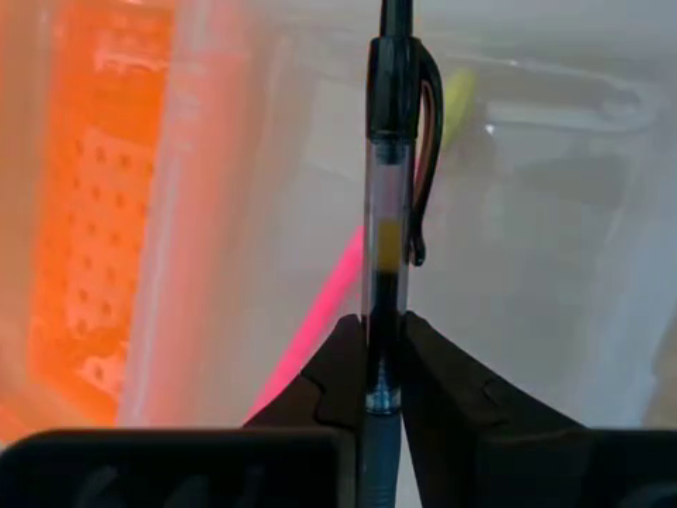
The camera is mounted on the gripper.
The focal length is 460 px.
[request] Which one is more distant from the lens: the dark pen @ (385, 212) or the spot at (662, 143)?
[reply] The spot at (662, 143)
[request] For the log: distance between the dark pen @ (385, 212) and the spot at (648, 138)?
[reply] 7.2 cm
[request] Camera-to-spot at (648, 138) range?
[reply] 11.0 cm
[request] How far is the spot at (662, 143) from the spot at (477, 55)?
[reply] 5.1 cm
